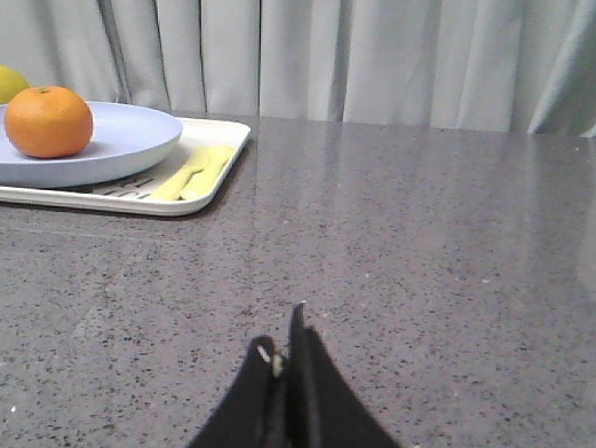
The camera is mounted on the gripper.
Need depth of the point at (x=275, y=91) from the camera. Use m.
0.735 m, roughly.
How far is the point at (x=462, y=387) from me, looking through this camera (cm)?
It's roughly 25.9 cm from the lens.
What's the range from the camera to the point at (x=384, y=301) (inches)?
The point at (x=384, y=301) sits about 12.7 in away.
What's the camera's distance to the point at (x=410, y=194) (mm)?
I'd estimate 492 mm.
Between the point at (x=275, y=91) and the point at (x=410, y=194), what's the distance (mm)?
About 311 mm.
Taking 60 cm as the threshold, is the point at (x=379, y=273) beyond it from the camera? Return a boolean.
false
